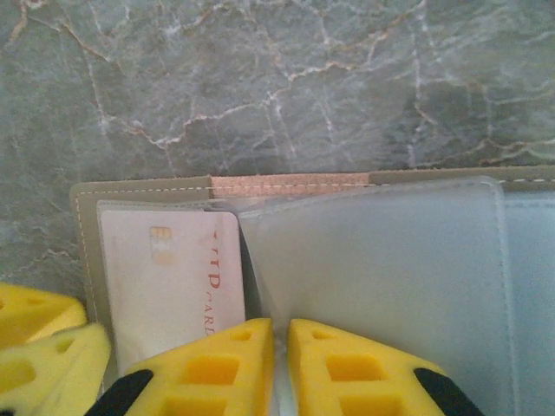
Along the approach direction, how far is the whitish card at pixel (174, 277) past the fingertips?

0.014 m.

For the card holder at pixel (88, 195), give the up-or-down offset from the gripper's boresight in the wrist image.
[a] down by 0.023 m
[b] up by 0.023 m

b

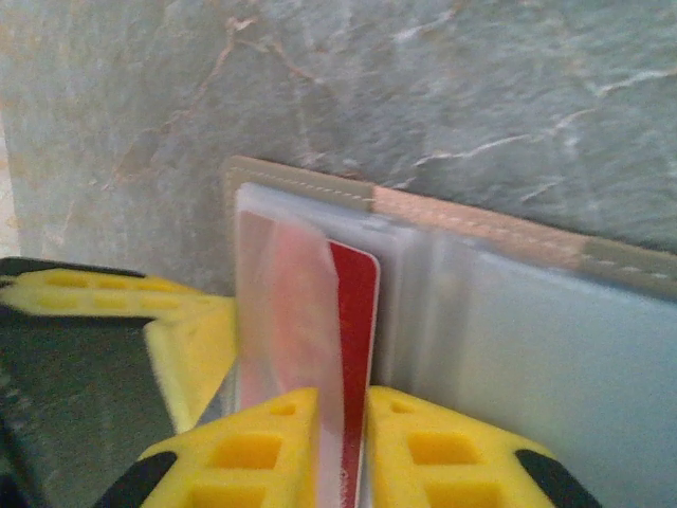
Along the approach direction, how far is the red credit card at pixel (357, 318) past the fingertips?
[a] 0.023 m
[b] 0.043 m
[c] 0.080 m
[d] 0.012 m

d

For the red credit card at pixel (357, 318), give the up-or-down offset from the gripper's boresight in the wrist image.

Up by 0.016 m.

